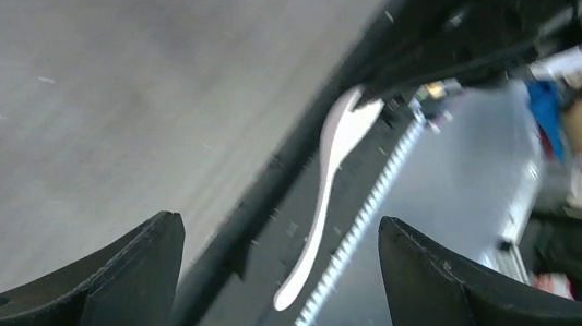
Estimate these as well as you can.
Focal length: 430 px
L/R of the white spoon near x=346, y=124 w.r.t. gripper:
right
the white spoon near x=346, y=124 distance along gripper axis:
85 millimeters
